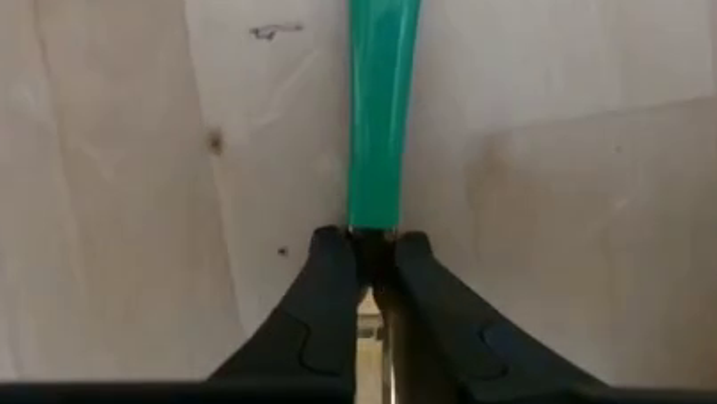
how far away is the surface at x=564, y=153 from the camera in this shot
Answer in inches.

Its depth is about 4.0 inches.

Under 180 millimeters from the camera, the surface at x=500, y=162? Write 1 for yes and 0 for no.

1

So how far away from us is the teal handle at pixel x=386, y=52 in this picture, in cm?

Maybe 9.3 centimeters.

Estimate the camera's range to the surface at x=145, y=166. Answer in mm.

Somewhere near 95 millimeters.

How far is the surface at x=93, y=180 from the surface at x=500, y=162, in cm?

Roughly 7.0 centimeters in a straight line.

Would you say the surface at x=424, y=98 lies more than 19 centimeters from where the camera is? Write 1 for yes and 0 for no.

0

